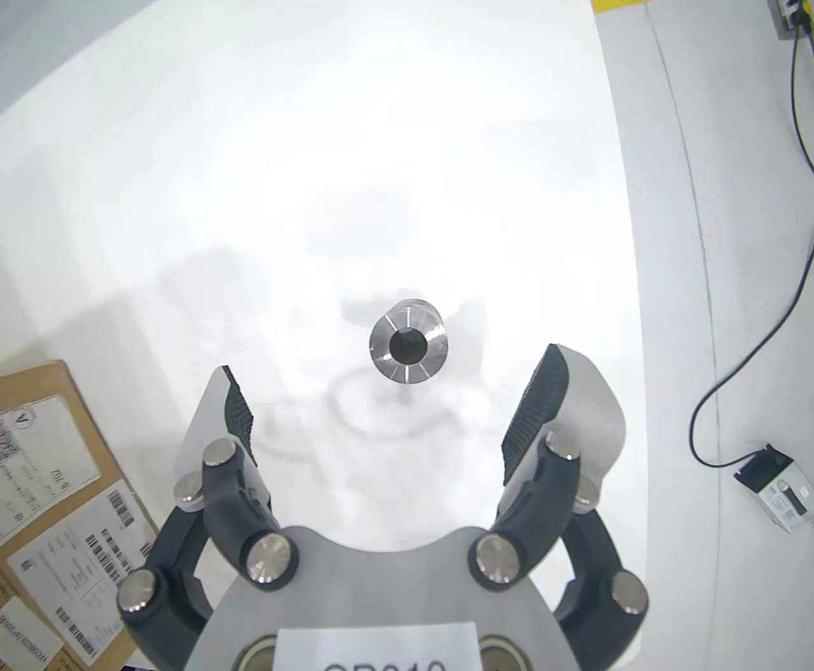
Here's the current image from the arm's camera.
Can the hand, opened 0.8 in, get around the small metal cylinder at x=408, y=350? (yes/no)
No
